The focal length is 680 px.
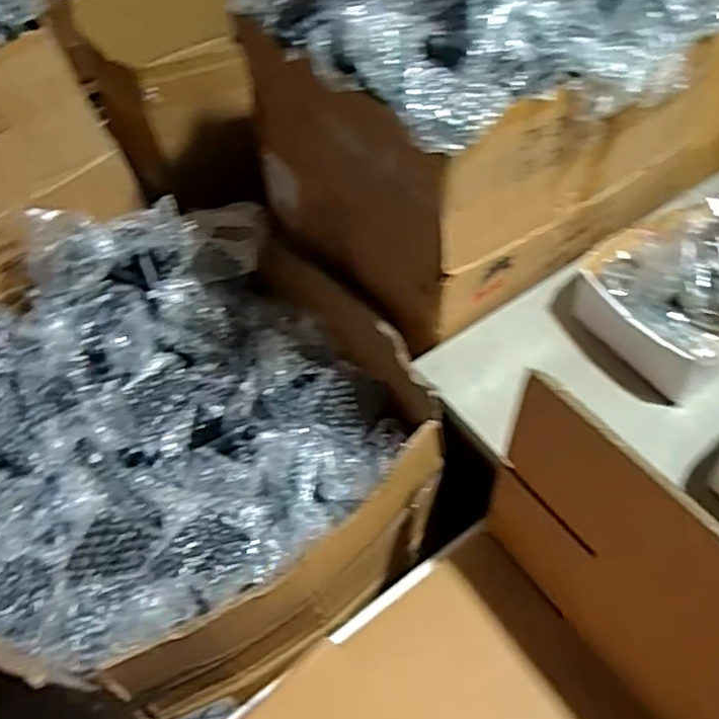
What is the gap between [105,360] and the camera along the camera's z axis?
877 mm

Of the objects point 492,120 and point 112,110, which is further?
point 112,110

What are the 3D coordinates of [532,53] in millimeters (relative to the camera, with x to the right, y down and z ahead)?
(157, -279, 573)

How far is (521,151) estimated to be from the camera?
630 mm

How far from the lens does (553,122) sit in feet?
2.05

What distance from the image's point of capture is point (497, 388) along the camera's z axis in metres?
0.70

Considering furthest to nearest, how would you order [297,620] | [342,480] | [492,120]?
[342,480] → [297,620] → [492,120]

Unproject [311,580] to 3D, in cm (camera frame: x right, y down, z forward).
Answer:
(-4.0, 19.6, 64.8)

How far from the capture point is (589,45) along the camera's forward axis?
580mm

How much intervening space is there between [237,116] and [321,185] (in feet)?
1.02

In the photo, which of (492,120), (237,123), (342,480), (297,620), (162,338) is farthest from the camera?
(237,123)

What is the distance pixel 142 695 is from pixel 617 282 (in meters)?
0.61

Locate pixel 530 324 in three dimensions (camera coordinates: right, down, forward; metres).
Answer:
(0.194, -0.041, 0.748)

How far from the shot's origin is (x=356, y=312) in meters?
0.85

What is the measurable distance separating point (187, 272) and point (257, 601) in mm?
466

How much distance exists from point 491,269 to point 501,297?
54mm

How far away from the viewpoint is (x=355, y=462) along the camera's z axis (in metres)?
0.80

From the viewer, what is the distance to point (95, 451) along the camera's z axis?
2.771 ft

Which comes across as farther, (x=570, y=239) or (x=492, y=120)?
(x=570, y=239)

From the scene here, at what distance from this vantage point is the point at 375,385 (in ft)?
2.73

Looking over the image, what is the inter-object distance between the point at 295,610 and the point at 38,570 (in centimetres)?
28.9

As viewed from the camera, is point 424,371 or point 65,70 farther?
point 65,70

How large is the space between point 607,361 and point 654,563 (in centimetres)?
20.4
